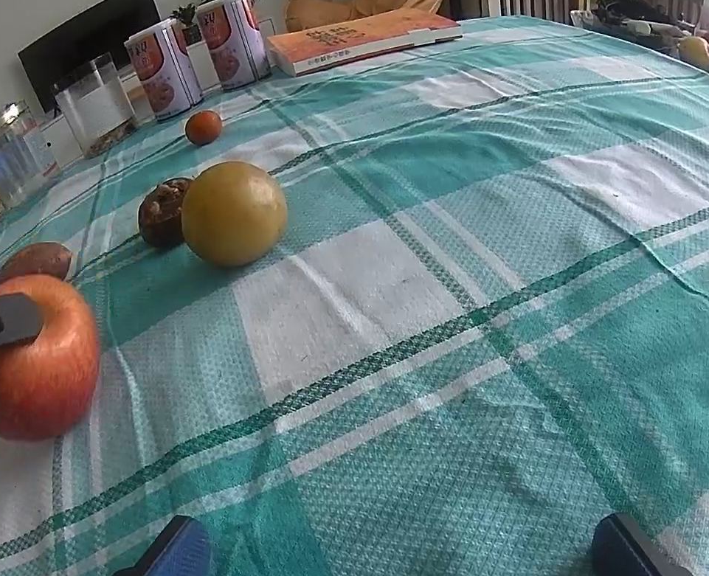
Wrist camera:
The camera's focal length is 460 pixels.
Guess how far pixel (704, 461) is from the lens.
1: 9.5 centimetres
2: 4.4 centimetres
1
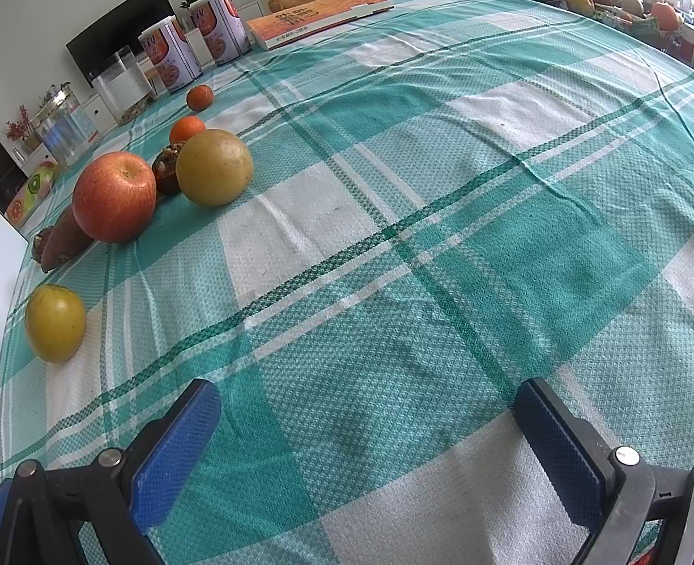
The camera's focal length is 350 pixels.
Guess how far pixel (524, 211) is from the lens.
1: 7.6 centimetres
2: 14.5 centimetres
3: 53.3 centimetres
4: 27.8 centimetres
2
